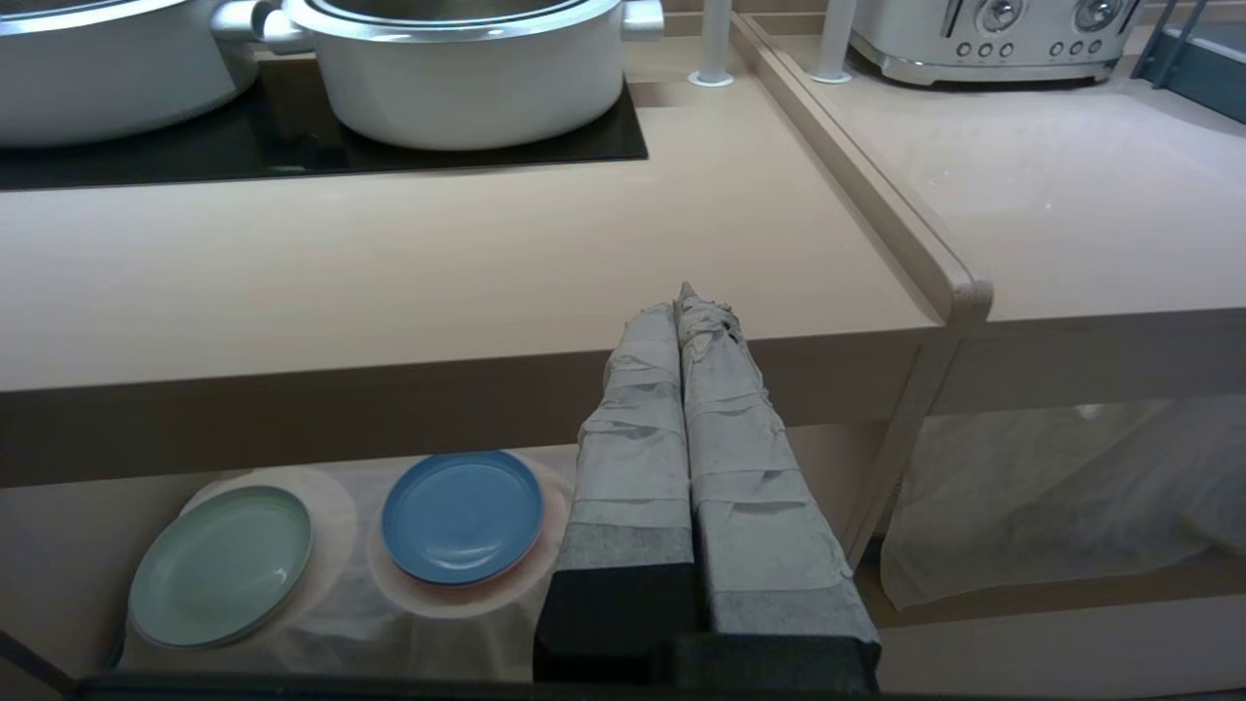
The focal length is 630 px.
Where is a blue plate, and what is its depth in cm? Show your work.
Pixel: (460, 517)
Endpoints: (381, 523), (543, 515)
Apparent span = √((543 - 381)² + (523 - 515)²) = 162 px
Real span ≈ 18.9 cm
Distance from the camera = focal length × real span / apparent span = 630 × 18.9 / 162 = 73.5 cm
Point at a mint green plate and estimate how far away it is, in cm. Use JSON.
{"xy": [222, 566], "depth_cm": 71.3}
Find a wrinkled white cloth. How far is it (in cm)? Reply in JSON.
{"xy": [1075, 493], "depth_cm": 75.1}
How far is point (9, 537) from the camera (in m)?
0.59
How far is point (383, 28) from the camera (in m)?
0.51
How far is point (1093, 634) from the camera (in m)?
0.81
